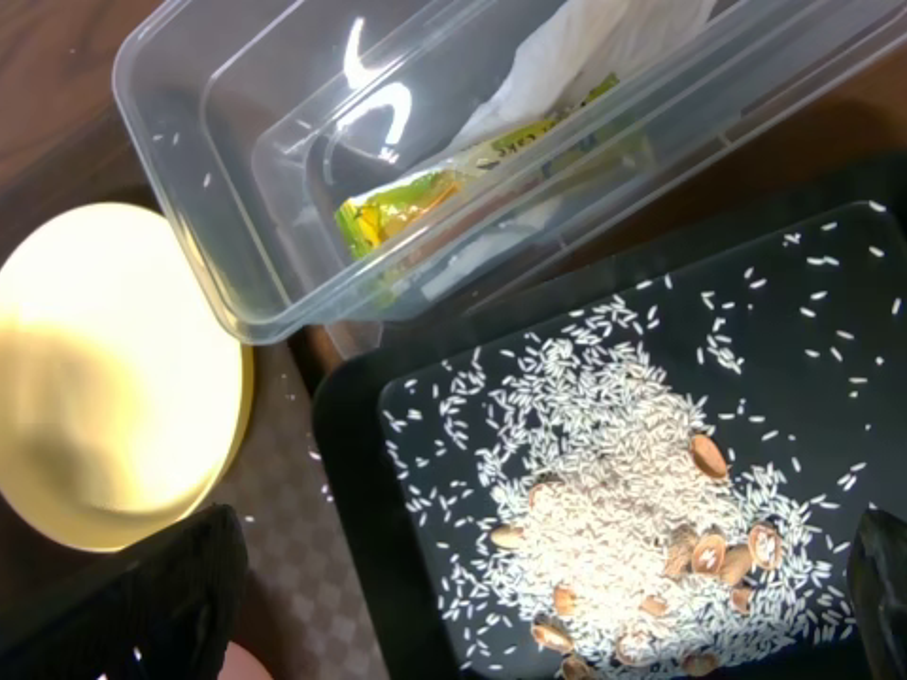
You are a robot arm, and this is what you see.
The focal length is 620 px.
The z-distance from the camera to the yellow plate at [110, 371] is 345 millimetres.
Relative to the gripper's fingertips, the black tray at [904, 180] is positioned 134 millimetres right, 31 millimetres up and 158 millimetres forward.
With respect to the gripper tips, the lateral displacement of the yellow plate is 244 millimetres left.
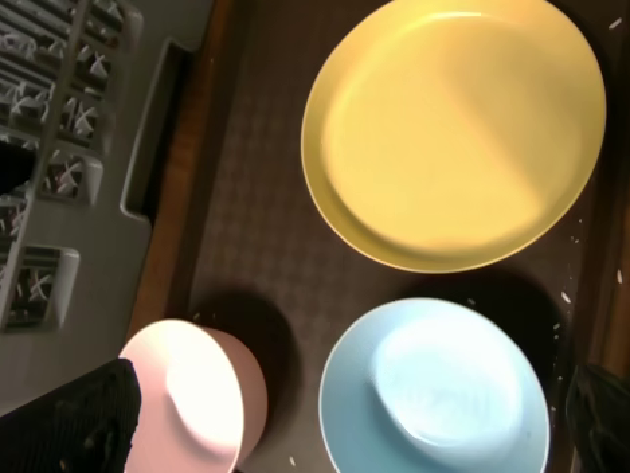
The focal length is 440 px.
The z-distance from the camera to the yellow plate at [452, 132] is 281 millimetres.
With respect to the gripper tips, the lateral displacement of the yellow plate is 66 millimetres right.
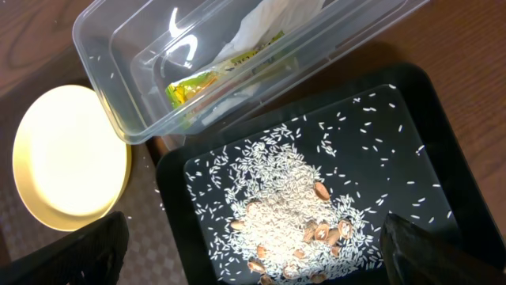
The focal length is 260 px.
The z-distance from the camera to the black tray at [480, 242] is 212 millimetres.
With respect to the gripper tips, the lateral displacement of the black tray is 191 millimetres right.
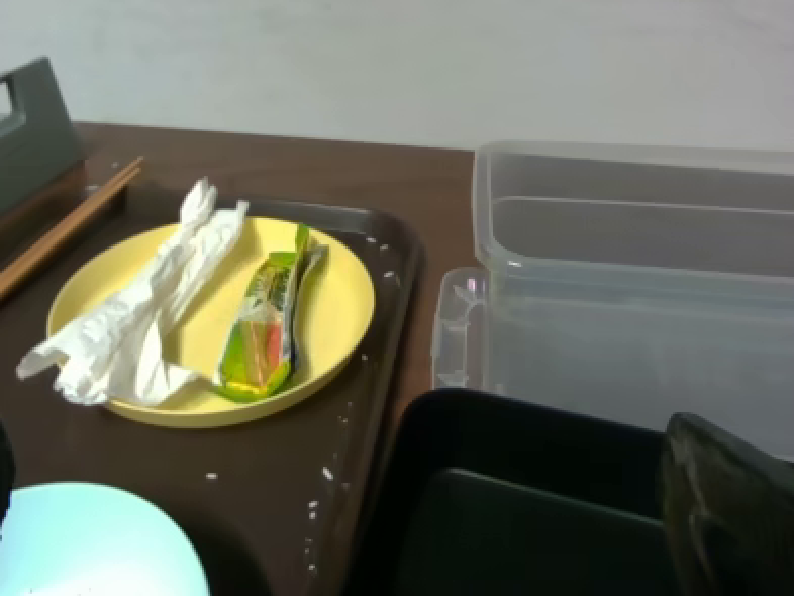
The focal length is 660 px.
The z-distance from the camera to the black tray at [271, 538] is 268 millimetres.
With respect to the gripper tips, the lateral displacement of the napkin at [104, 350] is 109 millimetres left.
